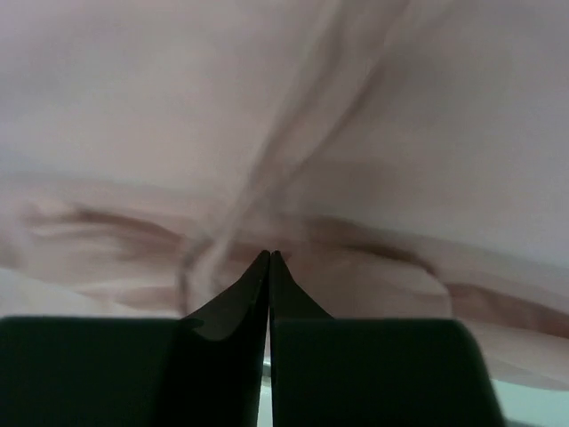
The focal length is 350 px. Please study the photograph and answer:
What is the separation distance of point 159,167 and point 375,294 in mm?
147

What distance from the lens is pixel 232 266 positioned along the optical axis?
225 mm

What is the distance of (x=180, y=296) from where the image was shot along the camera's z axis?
0.755 ft

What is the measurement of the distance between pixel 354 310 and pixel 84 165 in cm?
19.1

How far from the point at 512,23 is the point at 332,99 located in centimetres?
7.4

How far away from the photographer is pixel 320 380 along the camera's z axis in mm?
30

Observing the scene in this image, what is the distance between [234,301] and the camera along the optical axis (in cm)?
9.0

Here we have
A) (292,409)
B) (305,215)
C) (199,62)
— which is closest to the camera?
(292,409)

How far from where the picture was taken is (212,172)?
201mm

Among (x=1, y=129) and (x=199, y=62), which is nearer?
(x=199, y=62)

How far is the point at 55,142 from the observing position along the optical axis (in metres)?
0.22

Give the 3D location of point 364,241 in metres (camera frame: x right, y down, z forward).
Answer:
(0.046, 0.013, 0.202)

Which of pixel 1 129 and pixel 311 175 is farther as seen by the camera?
pixel 1 129

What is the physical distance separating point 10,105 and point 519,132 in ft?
0.92

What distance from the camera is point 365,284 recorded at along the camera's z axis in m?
0.20

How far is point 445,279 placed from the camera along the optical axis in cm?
20.4

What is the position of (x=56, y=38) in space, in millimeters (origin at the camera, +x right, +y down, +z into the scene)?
(-118, -93, 178)
